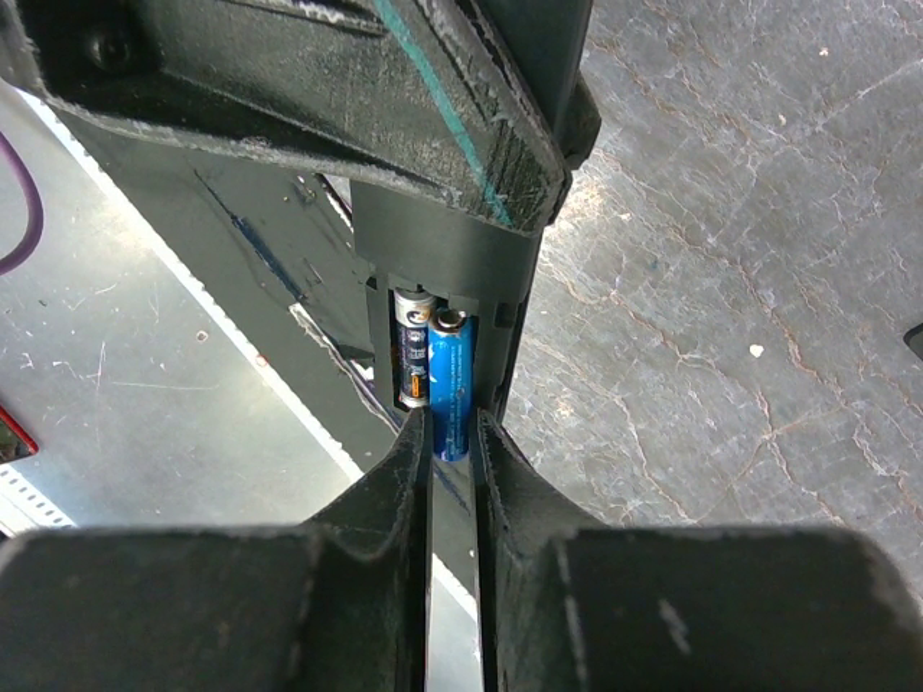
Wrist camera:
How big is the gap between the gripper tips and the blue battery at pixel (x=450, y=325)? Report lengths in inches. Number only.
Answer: 1.3
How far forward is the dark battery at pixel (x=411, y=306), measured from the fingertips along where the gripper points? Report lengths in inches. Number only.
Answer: 0.2
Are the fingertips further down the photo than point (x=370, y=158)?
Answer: yes
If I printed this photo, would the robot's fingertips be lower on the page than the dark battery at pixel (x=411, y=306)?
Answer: yes
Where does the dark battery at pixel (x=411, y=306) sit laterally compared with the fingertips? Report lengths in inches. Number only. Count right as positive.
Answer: -0.3
